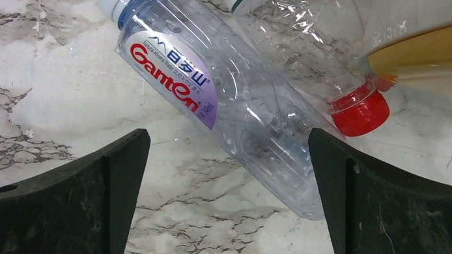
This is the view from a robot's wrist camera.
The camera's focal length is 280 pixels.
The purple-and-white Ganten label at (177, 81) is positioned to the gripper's left.
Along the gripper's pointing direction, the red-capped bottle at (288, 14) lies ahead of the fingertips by 9 centimetres.
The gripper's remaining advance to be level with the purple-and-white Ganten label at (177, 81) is 2 centimetres.
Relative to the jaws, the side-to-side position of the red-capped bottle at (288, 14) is 4 centimetres to the right.
